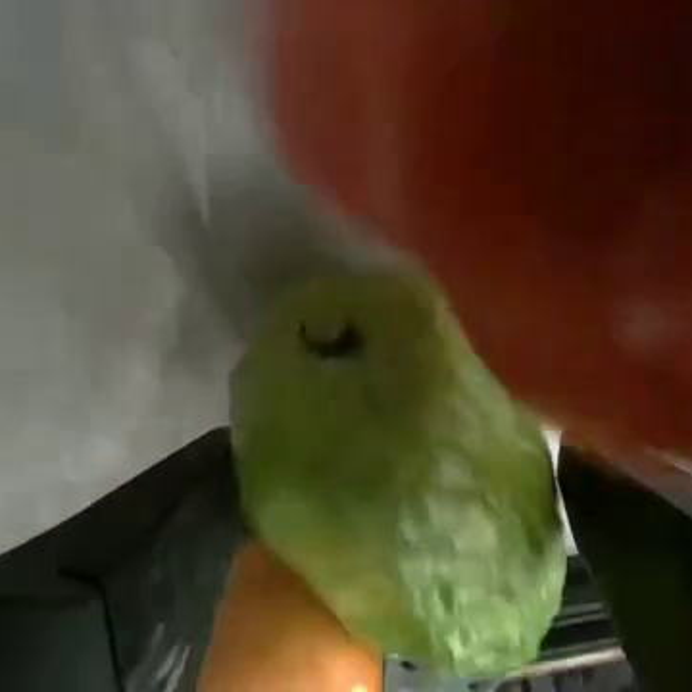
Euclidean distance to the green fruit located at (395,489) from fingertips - 22 millimetres
